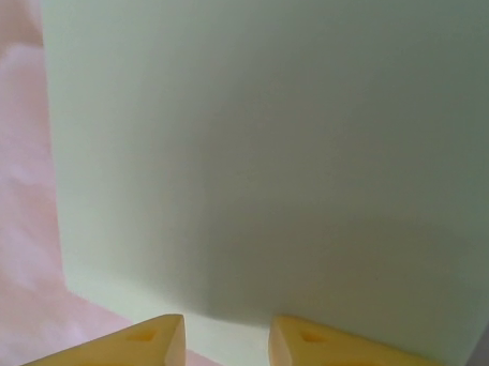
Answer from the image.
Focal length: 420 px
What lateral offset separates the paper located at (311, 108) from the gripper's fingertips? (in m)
Right 0.013 m.

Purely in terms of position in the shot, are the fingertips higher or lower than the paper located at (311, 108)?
Lower.

